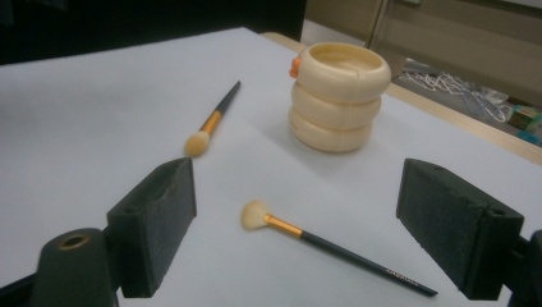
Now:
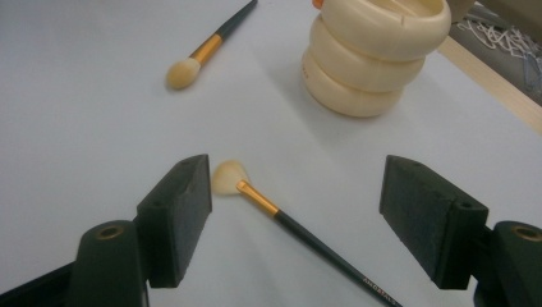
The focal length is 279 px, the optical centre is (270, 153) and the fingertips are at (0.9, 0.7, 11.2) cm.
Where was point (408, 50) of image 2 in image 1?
[367, 93]
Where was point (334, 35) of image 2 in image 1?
[310, 93]
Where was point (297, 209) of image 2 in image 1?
[316, 227]
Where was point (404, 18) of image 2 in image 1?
[358, 72]
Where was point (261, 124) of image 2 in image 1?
[269, 170]
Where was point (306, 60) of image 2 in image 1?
[292, 116]
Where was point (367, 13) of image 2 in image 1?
[331, 73]
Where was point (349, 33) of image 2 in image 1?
[322, 89]
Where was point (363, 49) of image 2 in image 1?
[335, 98]
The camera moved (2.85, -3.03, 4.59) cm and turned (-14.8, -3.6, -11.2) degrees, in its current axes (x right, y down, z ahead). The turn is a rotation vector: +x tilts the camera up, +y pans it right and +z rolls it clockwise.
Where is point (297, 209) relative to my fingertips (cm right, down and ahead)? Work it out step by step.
In image 1: (316, 227)
Lens distortion: small
With the camera's turn undone = (316, 227) rotated by (14.8, 3.6, 11.2) degrees = (324, 163)
Parallax in y = 163 - 209 = -46 px
Pixels from centre = 163 - 153 = 10 px
Depth = (focal length * move down - pixels from centre * move ahead) / parallax = (279 * (-3.03) - 10 * 4.59) / (-46) = (-845.37 - 45.9) / (-46) = -891.27 / (-46) = 19.4 cm
Right of the camera = (x - centre x) * depth / focal length = (297 - 270) * 19.4 / 279 = 1.9 cm
Down from the camera = (y - centre y) * depth / focal length = (209 - 153) * 19.4 / 279 = 3.9 cm
Offset = (right, down, depth) - fingertips = (1.9, 3.9, 19.4) - (0.9, 0.7, 11.2) = (1.0, 3.2, 8.2) cm
Would closing now pinch that exact spot? no
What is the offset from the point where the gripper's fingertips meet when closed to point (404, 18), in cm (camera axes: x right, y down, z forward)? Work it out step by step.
In image 1: (358, 72)
Lens distortion: small, but the parallax is too slight for a reliable depth
Depth: about 18.6 cm
Right of the camera: about 9.1 cm
Down from the camera: about -9.1 cm
Offset = (right, down, depth) - fingertips = (9.1, -9.1, 18.6) - (0.9, 0.7, 11.2) = (8.2, -9.8, 7.4) cm
Would closing now pinch that exact spot? no
